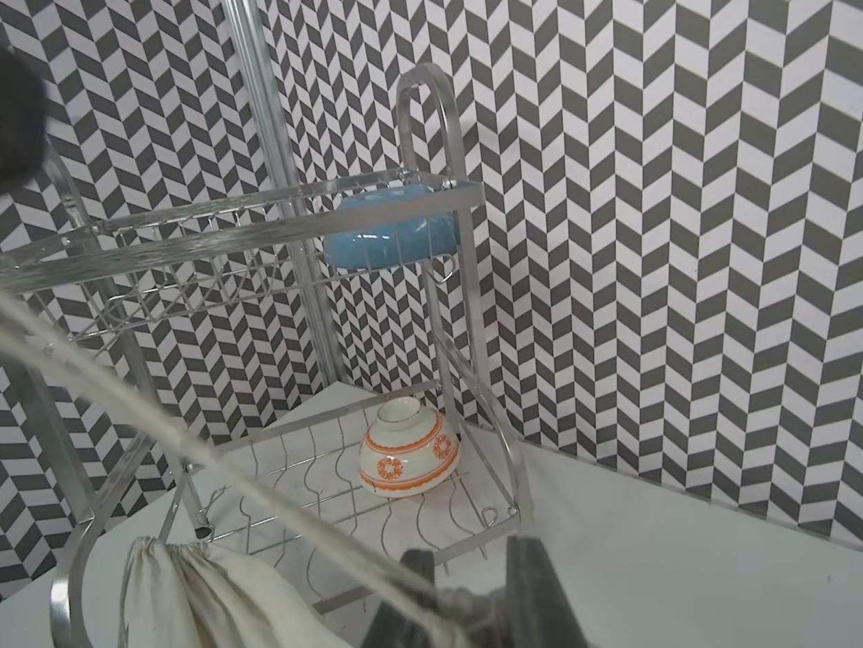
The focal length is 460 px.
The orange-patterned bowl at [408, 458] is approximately 10 cm in width.
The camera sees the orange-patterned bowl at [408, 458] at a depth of 47 cm.
